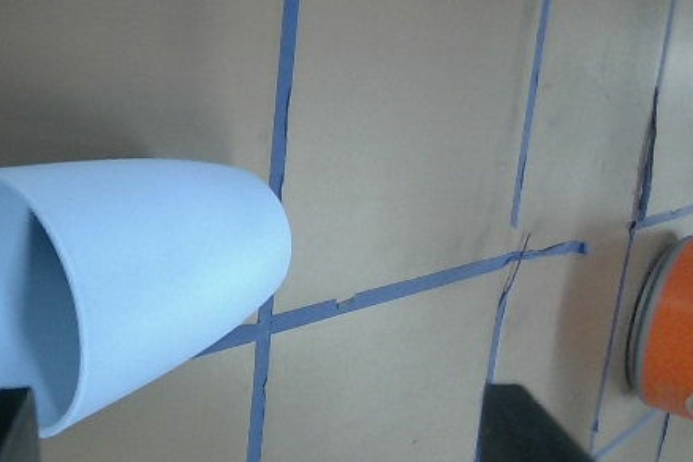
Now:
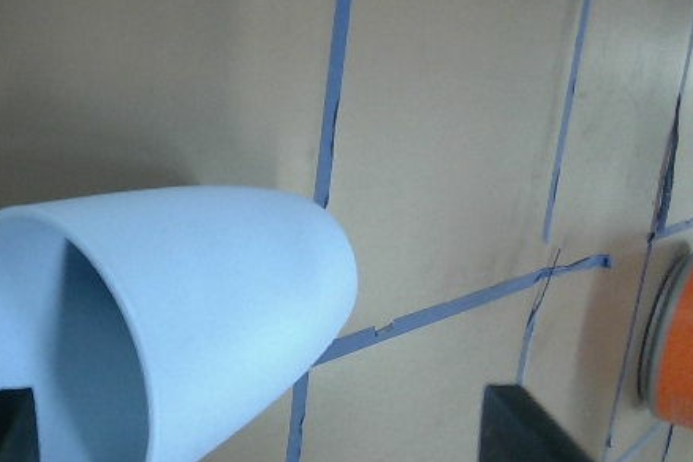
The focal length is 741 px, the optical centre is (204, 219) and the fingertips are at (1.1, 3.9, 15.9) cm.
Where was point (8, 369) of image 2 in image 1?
out of view
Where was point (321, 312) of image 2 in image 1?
[256, 278]
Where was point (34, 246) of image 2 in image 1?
[0, 207]
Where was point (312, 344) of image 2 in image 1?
[242, 306]
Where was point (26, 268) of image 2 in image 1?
out of view
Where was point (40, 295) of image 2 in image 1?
[8, 250]
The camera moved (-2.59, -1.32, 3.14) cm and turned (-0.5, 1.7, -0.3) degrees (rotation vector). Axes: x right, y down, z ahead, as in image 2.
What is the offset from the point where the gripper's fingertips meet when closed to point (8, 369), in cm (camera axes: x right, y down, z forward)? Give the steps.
Match in image 1: out of view, so can't triangulate
Estimated depth ≈ 21.2 cm
Right of the camera = (x - centre x) · depth / focal length = (8 - 204) · 21.2 / 741 = -5.6 cm
Down from the camera = (y - centre y) · depth / focal length = (369 - 219) · 21.2 / 741 = 4.3 cm
From the fingertips = (right, down, depth) - fingertips = (-5.6, 4.3, 21.2) - (1.1, 3.9, 15.9) = (-6.7, 0.4, 5.3) cm
Between the fingers? no
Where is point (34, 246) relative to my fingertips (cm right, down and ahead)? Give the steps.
Match in image 1: (0, 207)
Lens distortion: small
Corrected for the turn = (0, 207) rotated by (0.5, -1.7, 0.3) degrees = (-24, 199)
Parallax in x = -24 - 34 = -58 px
Pixels from centre = -24 - 204 = -228 px
Depth = (focal length · move right - pixels from centre · move ahead) / parallax = (741 · (-2.59) - (-228) · 3.14) / (-58) = (-1919.19 - (-715.92)) / (-58) = -1203.27 / (-58) = 20.7 cm
Right of the camera = (x - centre x) · depth / focal length = (34 - 204) · 20.7 / 741 = -4.7 cm
Down from the camera = (y - centre y) · depth / focal length = (246 - 219) · 20.7 / 741 = 0.8 cm
From the fingertips = (right, down, depth) - fingertips = (-4.7, 0.8, 20.7) - (1.1, 3.9, 15.9) = (-5.8, -3.1, 4.8) cm
Between the fingers? no
